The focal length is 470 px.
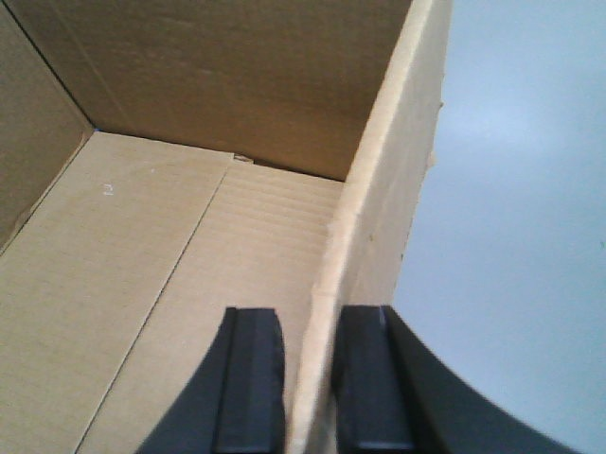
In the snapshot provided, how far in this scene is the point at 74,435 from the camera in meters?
0.269

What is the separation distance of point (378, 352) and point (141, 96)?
1.007 ft

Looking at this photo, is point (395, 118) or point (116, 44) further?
point (116, 44)

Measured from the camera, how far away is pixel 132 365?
0.289 meters

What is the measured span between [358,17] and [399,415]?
0.191 metres

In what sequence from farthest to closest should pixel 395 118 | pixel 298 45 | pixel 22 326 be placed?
1. pixel 22 326
2. pixel 298 45
3. pixel 395 118

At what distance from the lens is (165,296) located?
31.1cm

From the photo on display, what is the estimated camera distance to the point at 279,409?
79 mm

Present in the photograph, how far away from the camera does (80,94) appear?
369 millimetres

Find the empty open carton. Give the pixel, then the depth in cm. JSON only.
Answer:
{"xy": [142, 246], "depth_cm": 33.4}

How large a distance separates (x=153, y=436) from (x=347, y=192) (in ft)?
0.194

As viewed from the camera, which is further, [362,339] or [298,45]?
[298,45]

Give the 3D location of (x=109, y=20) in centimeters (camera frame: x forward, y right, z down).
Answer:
(28.7, -11.7, -11.7)

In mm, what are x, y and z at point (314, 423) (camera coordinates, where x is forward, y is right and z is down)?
(84, 2, 38)

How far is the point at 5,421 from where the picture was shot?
0.279m

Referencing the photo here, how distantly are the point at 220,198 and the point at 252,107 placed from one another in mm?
75

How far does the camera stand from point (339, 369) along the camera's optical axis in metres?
0.090

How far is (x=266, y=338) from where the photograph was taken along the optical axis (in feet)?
0.302
